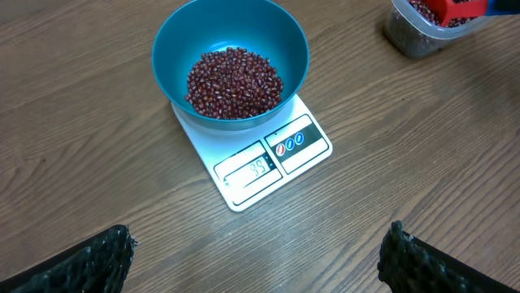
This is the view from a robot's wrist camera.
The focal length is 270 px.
Operator question: how far should I jog the arm left/right and up/down to center on the blue bowl at pixel (296, 49)? (in centimeters)
=> 4.2 cm right / 3.9 cm up.
The scale at pixel (276, 159): still ahead of the fingertips after they advance 46 cm in the direction they face? Yes or no?
=> No.
Tell me whether the scale at pixel (276, 159) is left or right of the end effector.
=> Right.
How far is the blue bowl at pixel (296, 49) in front of your fingers, counting only the gripper's forward direction? (in centimeters)
=> 25.6 cm.
